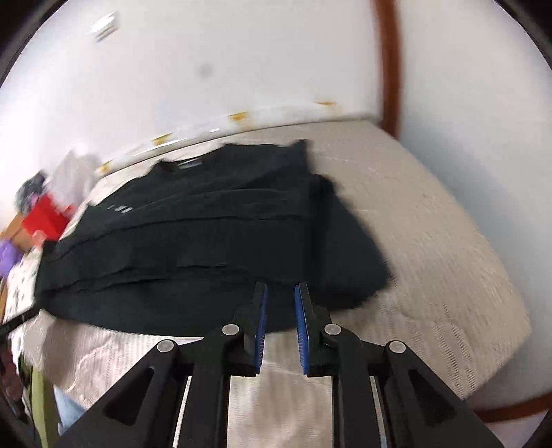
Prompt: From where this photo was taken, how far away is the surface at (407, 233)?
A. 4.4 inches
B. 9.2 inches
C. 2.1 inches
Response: B

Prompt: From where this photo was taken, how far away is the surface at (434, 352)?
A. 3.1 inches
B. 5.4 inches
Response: B

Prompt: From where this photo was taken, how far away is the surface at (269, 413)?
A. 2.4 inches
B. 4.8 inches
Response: B

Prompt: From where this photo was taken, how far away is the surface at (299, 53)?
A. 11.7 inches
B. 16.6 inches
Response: B

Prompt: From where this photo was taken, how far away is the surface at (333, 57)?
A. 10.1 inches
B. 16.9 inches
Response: B

